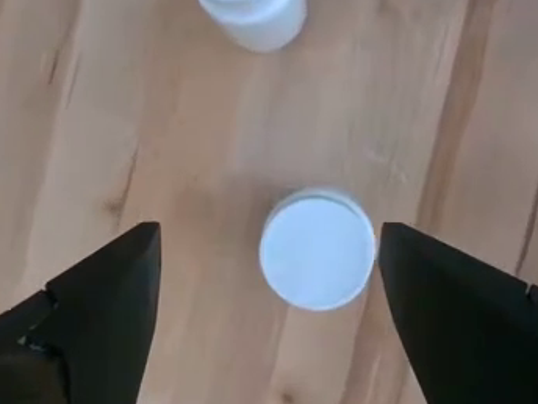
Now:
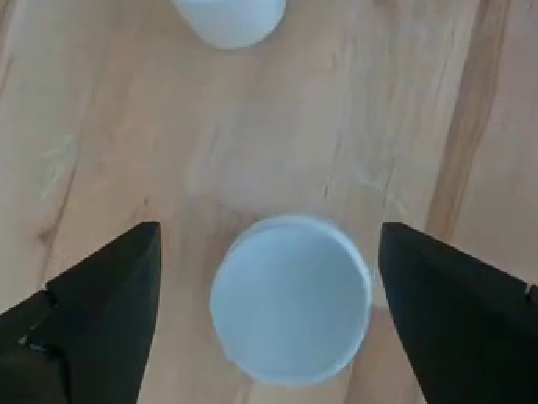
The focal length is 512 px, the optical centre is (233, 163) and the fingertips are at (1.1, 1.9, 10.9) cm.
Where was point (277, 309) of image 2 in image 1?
[310, 258]
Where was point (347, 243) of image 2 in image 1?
[359, 209]
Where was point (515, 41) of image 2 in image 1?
[496, 39]
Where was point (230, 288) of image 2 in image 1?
[273, 249]
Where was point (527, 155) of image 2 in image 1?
[505, 134]
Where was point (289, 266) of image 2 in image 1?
[315, 231]
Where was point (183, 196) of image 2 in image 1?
[226, 174]
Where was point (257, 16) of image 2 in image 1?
[283, 30]
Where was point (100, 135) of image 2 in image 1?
[156, 125]
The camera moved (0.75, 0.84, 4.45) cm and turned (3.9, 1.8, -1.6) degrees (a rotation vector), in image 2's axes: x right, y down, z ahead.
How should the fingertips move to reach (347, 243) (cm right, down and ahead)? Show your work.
Same point in image 1: (359, 209)
Lens distortion: small
With the camera's turn undone = (359, 209) rotated by (-3.9, -1.8, 1.6) degrees = (341, 247)
Parallax in x = 341 - 347 = -6 px, too small to triangulate
Depth by eye ≈ 10.9 cm
Right of the camera = (x - centre x) * depth / focal length = (347 - 233) * 10.9 / 512 = 2.4 cm
Down from the camera = (y - centre y) * depth / focal length = (243 - 163) * 10.9 / 512 = 1.7 cm
From the fingertips = (right, down, depth) - fingertips = (2.4, 1.7, 10.9) - (1.1, 1.9, 10.9) = (1.3, -0.2, 0.0) cm
Would closing now pinch that exact spot? yes
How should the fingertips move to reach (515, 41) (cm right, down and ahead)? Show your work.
Same point in image 1: (496, 39)
Lens distortion: small
With the camera's turn undone = (496, 39) rotated by (-3.9, -1.8, 1.6) degrees = (475, 84)
Parallax in y = 84 - 41 = 43 px
Pixels from centre = 84 - 163 = -79 px
Depth = (focal length * move down - pixels from centre * move ahead) / parallax = (512 * 0.84 - (-79) * 4.45) / 43 = (430.08 - (-351.55)) / 43 = 781.63 / 43 = 18.2 cm
Right of the camera = (x - centre x) * depth / focal length = (515 - 233) * 18.2 / 512 = 10.0 cm
Down from the camera = (y - centre y) * depth / focal length = (41 - 163) * 18.2 / 512 = -4.3 cm
From the fingertips = (right, down, depth) - fingertips = (10.0, -4.3, 18.2) - (1.1, 1.9, 10.9) = (8.9, -6.2, 7.3) cm
Would closing now pinch that exact spot? no
